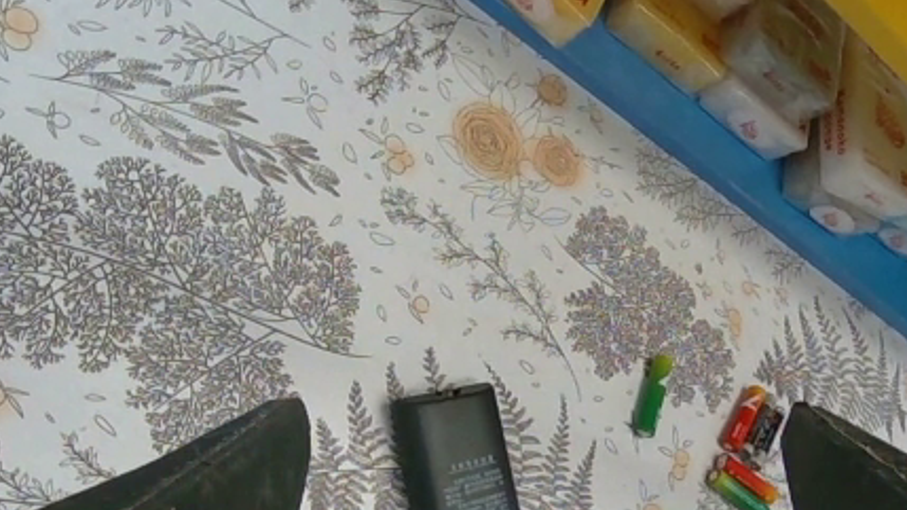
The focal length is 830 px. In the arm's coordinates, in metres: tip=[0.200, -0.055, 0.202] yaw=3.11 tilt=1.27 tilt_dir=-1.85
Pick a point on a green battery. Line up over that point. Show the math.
Green battery: pixel (658, 371)
Going straight down, the gripper lands at: (216, 501)
Error right in the image ~ 0.205 m
Error up in the image ~ 0.077 m
Image right, in the arm's axes = (cos(yaw), sin(yaw)) = (cos(3.11), sin(3.11)) = (-1.000, 0.032)
Image up, in the arm's axes = (-sin(yaw), cos(yaw)) = (-0.032, -1.000)
Move = error right * image right + error up * image up = 0.205 * (-1.000, 0.032) + 0.077 * (-0.032, -1.000) = (-0.207, -0.070) m
New position = tip + move = (0.200, -0.055) + (-0.207, -0.070) = (-0.007, -0.125) m
Distance to move = sqrt((-0.207)**2 + (-0.070)**2) = 0.219 m
Lined up to begin with (within 0.02 m)? 0.219 >= 0.02, so no
